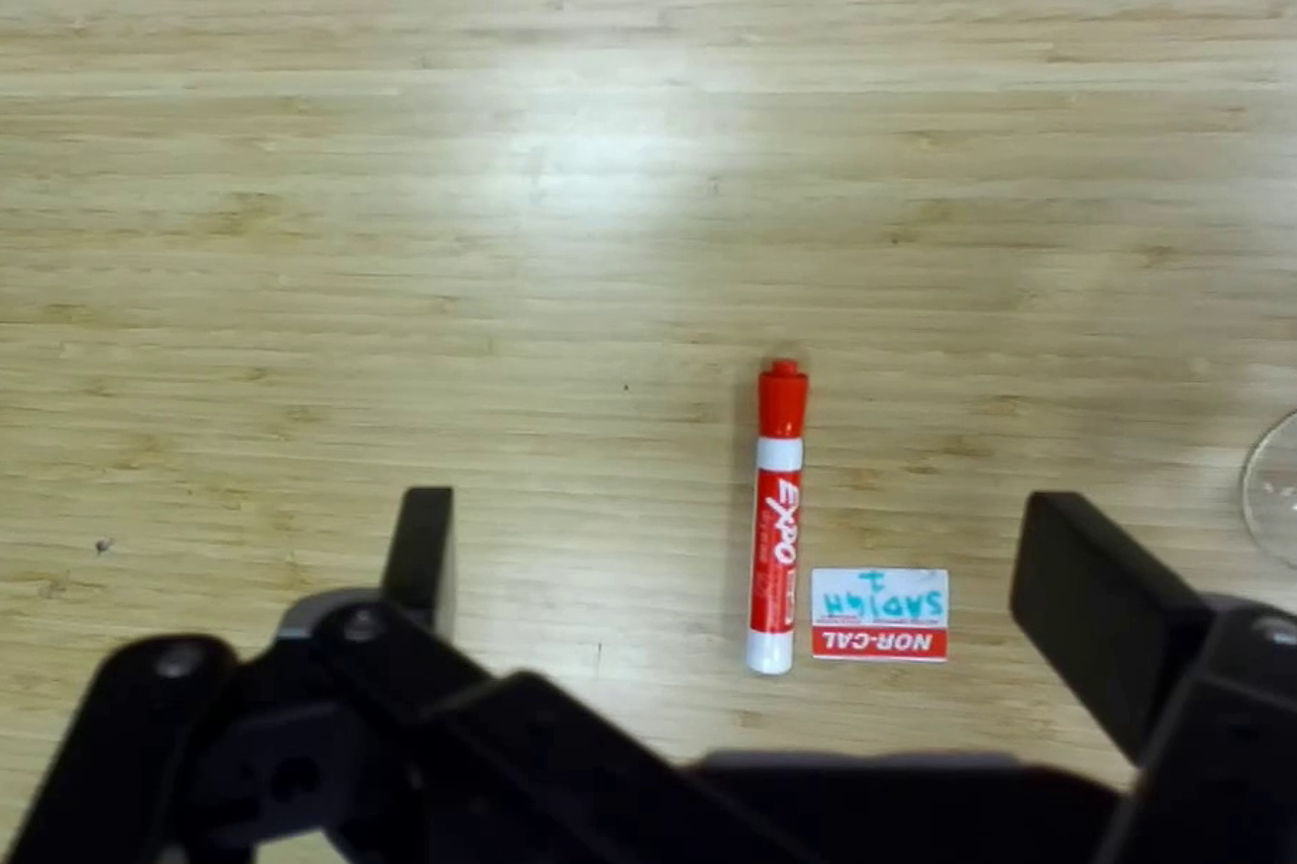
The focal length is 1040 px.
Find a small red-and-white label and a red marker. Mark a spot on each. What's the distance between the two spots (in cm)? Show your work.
Small red-and-white label: at (881, 615), depth ≈ 40.7 cm
Red marker: at (775, 550), depth ≈ 38.9 cm
Offset in the image plane ≈ 5.4 cm
Depth offset = 40.7 - 38.9 = 1.8 cm
Total distance = √(offset in the image plane² + depth offset²) = √(5.4² + 1.8²) = 5.7 cm
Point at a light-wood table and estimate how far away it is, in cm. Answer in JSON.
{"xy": [207, 240], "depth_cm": 42.4}
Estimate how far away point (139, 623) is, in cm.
46.5
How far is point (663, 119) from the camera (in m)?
0.383
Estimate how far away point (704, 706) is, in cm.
42.9
